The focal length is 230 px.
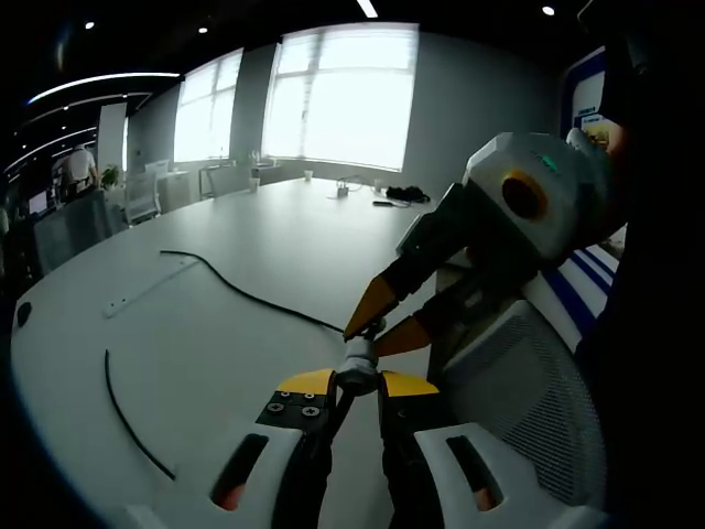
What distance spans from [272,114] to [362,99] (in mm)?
1310

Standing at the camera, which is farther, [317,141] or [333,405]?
[317,141]

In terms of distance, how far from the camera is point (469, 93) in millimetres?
1600

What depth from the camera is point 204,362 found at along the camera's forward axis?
0.268 m

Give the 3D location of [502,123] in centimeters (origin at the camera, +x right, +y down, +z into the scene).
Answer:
(141.9, -138.9, 160.8)

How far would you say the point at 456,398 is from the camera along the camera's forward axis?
0.896ft

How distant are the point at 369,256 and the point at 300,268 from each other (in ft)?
0.674

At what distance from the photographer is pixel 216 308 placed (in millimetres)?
376

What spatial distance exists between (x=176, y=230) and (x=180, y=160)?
176.76 inches

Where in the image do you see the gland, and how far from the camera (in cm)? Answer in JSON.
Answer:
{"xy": [355, 362], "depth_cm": 11.8}

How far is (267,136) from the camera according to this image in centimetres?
268.9

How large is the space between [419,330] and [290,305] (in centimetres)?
32.5

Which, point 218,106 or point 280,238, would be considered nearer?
point 280,238

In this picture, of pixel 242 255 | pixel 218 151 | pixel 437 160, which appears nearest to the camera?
pixel 242 255

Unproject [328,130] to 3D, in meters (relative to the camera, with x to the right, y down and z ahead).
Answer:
(-0.325, -1.617, 2.408)

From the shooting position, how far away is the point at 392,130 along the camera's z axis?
2.166 m

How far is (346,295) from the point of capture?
47.3 centimetres

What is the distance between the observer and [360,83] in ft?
6.636
